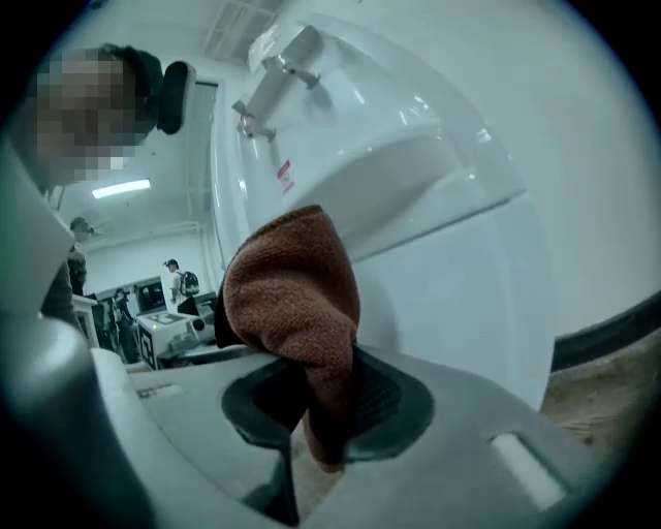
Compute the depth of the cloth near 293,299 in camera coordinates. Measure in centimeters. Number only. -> 7.9
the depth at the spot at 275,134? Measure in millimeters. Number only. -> 196
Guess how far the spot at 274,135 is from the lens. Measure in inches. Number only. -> 7.8
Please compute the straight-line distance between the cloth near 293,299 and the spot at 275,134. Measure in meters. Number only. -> 0.260
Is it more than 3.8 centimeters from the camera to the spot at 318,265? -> yes
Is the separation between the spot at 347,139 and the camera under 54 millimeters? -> no
